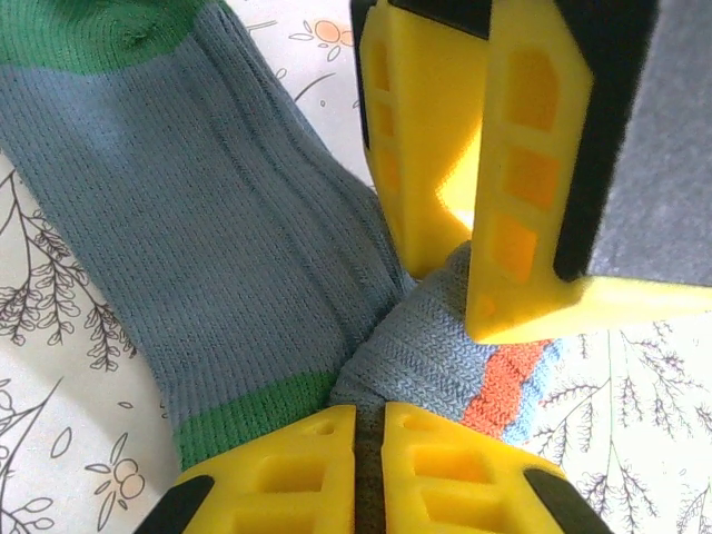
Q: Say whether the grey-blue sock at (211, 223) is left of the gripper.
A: Yes
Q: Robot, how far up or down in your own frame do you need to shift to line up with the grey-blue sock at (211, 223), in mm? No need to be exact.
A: Up by 30 mm
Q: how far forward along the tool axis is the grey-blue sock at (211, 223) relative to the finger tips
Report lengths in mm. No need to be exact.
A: 45 mm
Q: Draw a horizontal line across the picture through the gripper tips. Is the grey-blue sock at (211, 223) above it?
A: Yes
